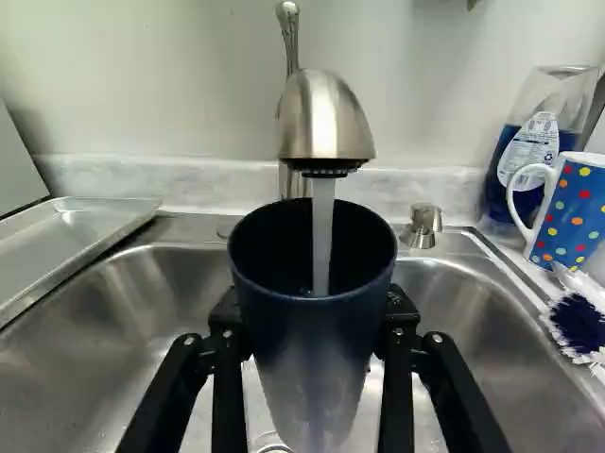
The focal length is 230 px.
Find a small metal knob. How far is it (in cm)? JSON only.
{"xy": [423, 225], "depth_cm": 32.7}
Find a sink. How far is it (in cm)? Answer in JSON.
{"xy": [123, 303], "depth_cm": 32.9}
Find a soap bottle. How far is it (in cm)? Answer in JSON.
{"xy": [539, 142], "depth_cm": 29.5}
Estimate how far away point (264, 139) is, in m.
0.400
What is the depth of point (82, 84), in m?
0.373
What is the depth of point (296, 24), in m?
0.221
